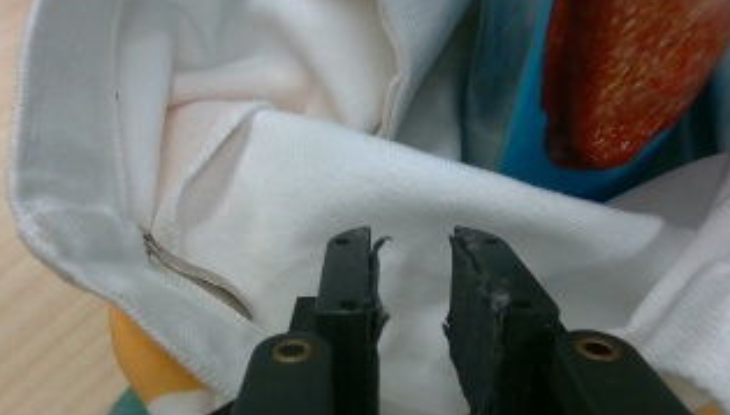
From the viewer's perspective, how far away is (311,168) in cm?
13.5

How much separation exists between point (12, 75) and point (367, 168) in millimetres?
189

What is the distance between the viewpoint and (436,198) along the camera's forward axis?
11.9 centimetres

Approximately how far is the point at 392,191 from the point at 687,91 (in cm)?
8.0

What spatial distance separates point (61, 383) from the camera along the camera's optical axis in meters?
0.14

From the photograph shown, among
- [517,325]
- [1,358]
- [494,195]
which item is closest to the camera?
[517,325]

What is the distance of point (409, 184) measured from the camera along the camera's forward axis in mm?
123

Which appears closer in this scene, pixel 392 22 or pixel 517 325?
pixel 517 325

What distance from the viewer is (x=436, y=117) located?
0.552 feet

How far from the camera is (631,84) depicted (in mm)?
120

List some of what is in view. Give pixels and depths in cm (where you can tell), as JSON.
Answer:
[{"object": "pouch", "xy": [633, 49], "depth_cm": 11.2}, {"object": "small metal clip", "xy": [195, 279]}, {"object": "white bag", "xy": [265, 175]}]

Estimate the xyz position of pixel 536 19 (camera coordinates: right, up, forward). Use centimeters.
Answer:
(3.7, 4.1, 11.1)

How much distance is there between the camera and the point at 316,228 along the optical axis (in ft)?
0.44

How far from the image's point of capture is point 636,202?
0.16 metres

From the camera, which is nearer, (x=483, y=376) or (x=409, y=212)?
(x=483, y=376)

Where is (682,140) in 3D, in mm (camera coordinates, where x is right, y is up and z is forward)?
(112, 24, 175)

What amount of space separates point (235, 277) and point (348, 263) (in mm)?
71

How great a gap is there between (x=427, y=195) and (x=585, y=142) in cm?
4.8
